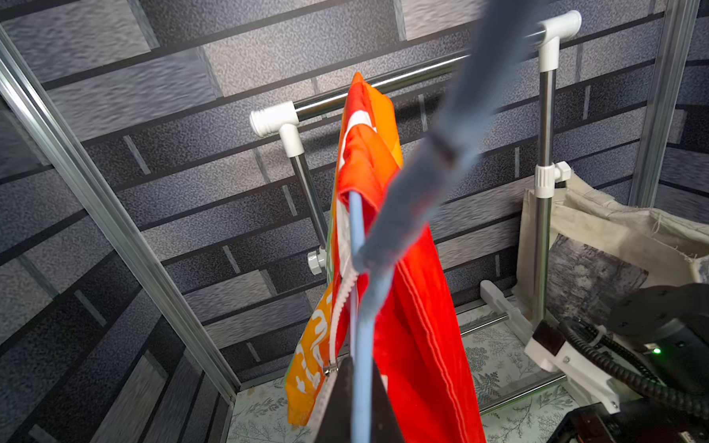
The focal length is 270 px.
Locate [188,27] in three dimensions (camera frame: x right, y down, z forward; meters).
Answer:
(-0.275, -0.302, 0.436)

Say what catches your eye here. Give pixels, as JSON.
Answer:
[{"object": "hanger", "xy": [355, 227]}]

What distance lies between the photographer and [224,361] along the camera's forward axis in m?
0.71

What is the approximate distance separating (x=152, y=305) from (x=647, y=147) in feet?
3.97

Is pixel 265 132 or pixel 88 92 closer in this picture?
pixel 265 132

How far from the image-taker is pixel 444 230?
0.68 metres

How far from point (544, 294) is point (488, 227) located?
0.701ft

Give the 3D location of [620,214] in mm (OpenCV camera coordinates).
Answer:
(515, -13, 515)

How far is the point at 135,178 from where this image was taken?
0.51 meters

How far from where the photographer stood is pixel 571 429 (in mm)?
259

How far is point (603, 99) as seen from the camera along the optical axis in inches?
23.95

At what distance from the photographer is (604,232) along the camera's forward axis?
509mm

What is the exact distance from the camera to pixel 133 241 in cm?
53.1

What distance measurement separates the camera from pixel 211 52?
45.4 cm

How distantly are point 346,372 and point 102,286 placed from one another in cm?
59.3

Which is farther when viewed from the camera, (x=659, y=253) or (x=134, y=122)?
(x=134, y=122)

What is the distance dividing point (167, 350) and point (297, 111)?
0.57m

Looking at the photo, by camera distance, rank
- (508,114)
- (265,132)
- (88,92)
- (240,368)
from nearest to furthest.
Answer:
1. (265,132)
2. (88,92)
3. (508,114)
4. (240,368)
